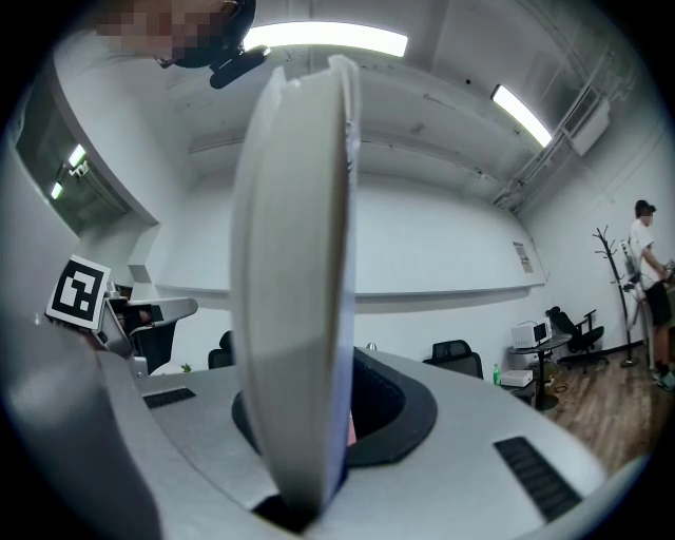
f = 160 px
Question: what depth is pixel <434, 156> at
(in feet) Round it. Number only.
Answer: 5

Question: If you measured straight from pixel <466, 205> to pixel <208, 330> with a ruler, what would you get? (in feet) Round it. Number only.
Answer: 12

Question: Is it pixel <208, 330> or pixel <466, 205> that's farther from the camera?
Answer: pixel <466, 205>

Question: what's the real distance pixel <209, 347> to pixel <213, 142>
(in feet) Round it. Number only.
Answer: 8

Question: the depth at pixel <399, 256>? (in feet) Round it. Number only.
Answer: 5

Question: Give me the range from the camera to pixel <209, 347>. (in feet) Round it. Number only.
Answer: 3

Question: Determine the distance from pixel <434, 156> to pixel <399, 256>. (in feet) Round it. Number only.
Answer: 5

